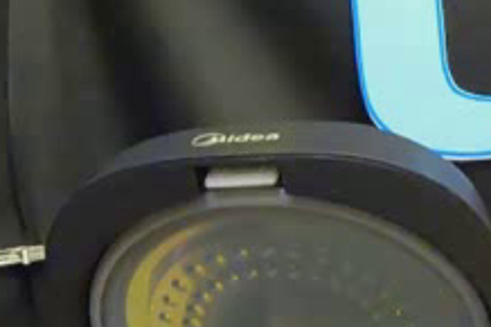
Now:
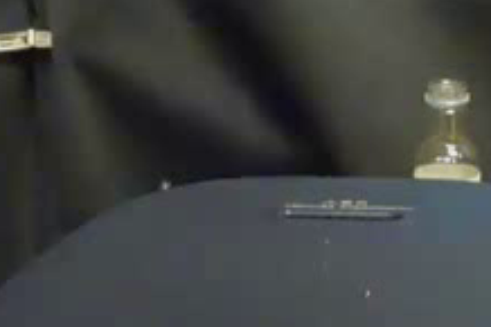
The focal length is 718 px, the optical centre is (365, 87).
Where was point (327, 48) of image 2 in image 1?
hidden
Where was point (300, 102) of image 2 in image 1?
hidden
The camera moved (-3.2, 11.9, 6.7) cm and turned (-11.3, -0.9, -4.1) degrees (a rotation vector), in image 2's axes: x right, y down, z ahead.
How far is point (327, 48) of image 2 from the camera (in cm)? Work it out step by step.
Match in image 1: hidden, so can't triangulate
Estimated depth ≈ 87.9 cm
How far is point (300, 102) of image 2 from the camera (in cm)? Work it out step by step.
Match in image 1: hidden, so can't triangulate
Estimated depth ≈ 90.2 cm
